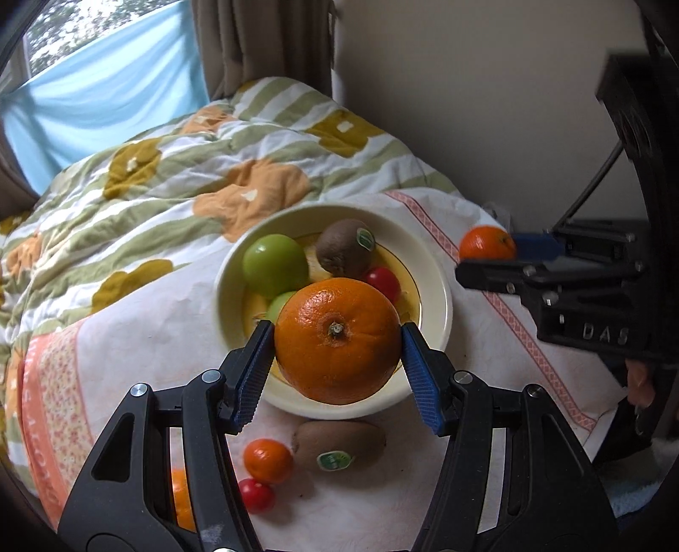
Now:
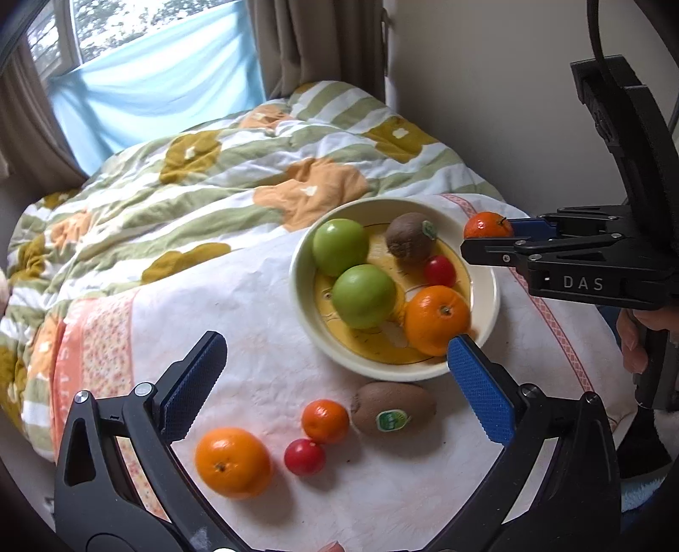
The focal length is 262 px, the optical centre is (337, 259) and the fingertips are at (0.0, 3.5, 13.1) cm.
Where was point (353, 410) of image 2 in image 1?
[294, 450]
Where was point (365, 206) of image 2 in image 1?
[299, 214]
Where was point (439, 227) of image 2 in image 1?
[379, 233]
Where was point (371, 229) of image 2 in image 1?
[306, 240]
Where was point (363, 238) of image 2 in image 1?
[296, 254]
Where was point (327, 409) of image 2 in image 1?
[266, 450]
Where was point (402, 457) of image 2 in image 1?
[357, 489]
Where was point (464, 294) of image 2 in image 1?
[410, 307]
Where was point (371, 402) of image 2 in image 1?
[309, 443]
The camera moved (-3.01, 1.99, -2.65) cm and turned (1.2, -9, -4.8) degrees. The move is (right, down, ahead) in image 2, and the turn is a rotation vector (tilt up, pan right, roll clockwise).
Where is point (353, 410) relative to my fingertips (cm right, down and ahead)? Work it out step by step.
Match in image 1: (294, 450)
Lens distortion: too large to triangulate
Estimated depth: about 16.8 cm
Right of the camera: about 1.2 cm
Down from the camera: about 11.1 cm
Offset = (right, down, depth) - fingertips = (1.2, 11.1, 16.8) - (0.0, 3.5, 13.1) = (1.2, 7.6, 3.7) cm
Between the fingers? no
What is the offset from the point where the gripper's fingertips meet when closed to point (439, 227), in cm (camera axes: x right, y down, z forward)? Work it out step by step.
Match in image 1: (379, 233)
Lens distortion: too large to triangulate
Estimated depth: about 27.9 cm
Right of the camera: about 11.6 cm
Down from the camera: about -3.7 cm
Offset = (right, down, depth) - fingertips = (11.6, -3.7, 27.9) - (0.0, 3.5, 13.1) = (11.6, -7.2, 14.8) cm
Between the fingers? no
